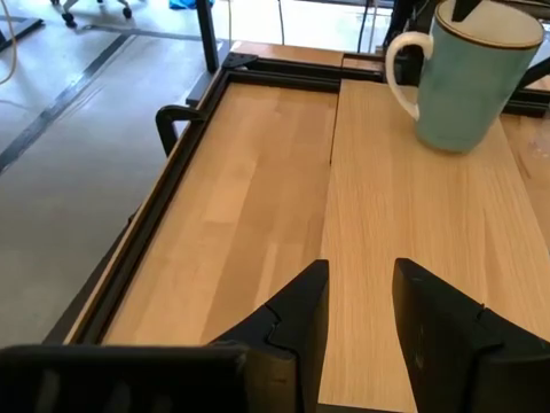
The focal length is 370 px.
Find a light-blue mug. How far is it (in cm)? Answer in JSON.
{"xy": [479, 49], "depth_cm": 30.3}
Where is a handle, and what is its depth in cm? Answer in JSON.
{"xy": [410, 38], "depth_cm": 33.7}
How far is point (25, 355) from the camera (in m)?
0.03
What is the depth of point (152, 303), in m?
0.41
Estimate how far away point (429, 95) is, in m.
0.36
